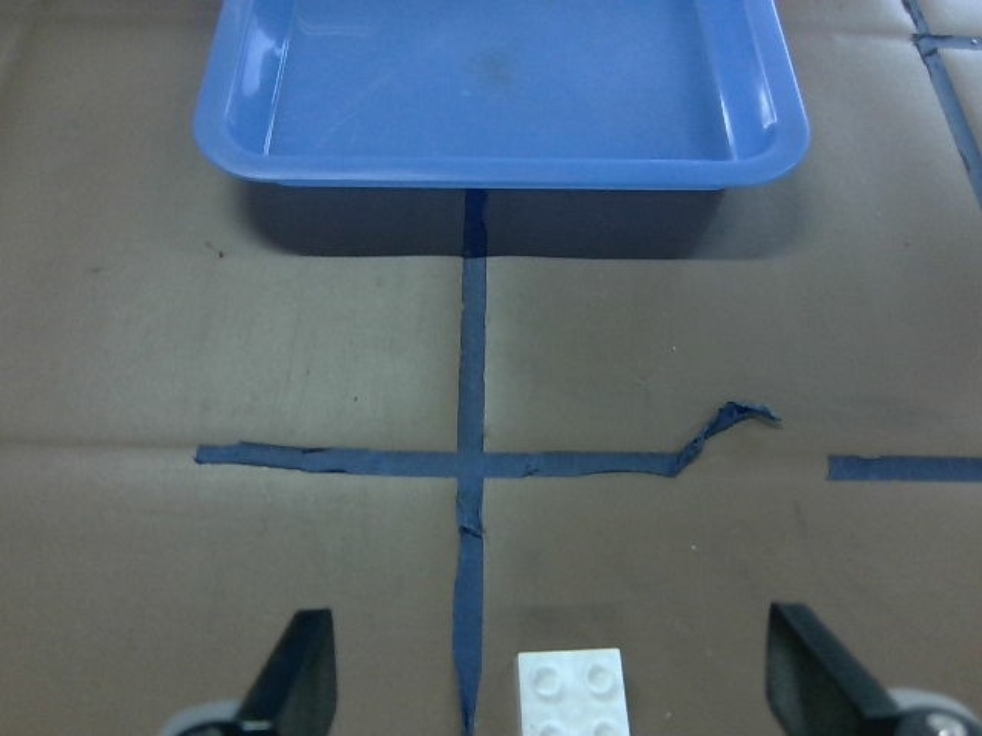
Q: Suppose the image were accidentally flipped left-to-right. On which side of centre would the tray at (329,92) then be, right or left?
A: right
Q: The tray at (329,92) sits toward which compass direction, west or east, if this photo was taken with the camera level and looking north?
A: west
